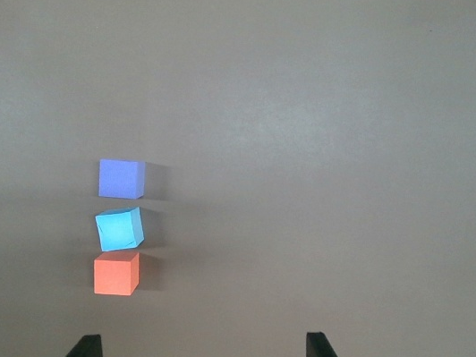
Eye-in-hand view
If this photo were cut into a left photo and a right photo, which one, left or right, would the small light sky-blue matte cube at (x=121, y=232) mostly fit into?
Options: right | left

left

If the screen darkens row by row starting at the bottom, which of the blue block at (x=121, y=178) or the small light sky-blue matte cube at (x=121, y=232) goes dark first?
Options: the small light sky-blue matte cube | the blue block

the small light sky-blue matte cube

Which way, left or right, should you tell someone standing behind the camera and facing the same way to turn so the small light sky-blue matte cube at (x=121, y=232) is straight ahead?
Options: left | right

left

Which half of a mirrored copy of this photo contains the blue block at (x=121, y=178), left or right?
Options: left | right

right

